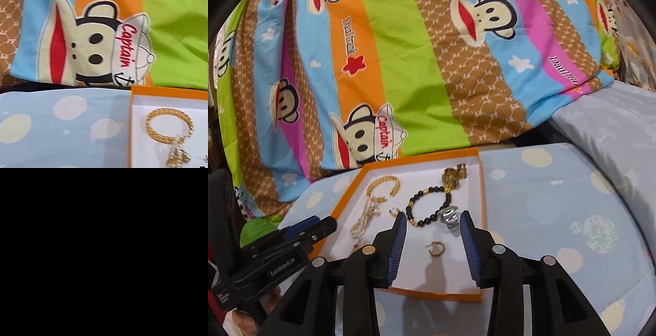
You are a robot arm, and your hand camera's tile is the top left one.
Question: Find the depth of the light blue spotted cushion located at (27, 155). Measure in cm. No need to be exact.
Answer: About 19 cm.

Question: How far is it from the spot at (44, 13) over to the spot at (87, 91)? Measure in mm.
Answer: 181 mm

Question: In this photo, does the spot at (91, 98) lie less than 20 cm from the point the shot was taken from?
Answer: no

